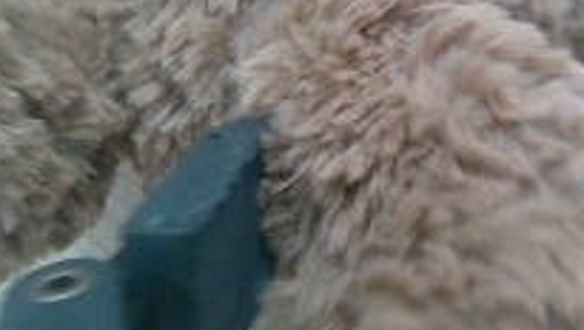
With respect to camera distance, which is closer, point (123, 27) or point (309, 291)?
point (309, 291)

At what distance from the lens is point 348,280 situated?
71mm

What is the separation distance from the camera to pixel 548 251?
0.063 m

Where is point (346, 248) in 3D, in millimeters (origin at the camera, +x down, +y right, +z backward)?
(10, 7, -73)

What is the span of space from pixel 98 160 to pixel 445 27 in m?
0.079

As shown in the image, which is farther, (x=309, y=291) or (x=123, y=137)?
(x=123, y=137)

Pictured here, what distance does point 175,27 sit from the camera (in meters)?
0.112

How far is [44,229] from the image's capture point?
0.406 ft

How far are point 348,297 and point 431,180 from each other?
1.6cm

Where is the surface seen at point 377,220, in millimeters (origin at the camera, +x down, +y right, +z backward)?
(6, 10, -72)

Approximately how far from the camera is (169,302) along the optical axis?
0.070 meters

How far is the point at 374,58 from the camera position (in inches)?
3.26

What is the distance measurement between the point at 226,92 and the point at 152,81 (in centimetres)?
2.4

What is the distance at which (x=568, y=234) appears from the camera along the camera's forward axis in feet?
0.208

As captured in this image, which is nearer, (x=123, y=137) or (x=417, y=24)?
(x=417, y=24)

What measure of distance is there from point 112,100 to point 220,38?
1.34 inches

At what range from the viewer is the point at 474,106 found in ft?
0.242

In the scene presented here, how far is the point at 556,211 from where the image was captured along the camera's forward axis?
0.065 metres

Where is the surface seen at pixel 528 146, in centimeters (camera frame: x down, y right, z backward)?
(-0.2, 2.8, -6.9)
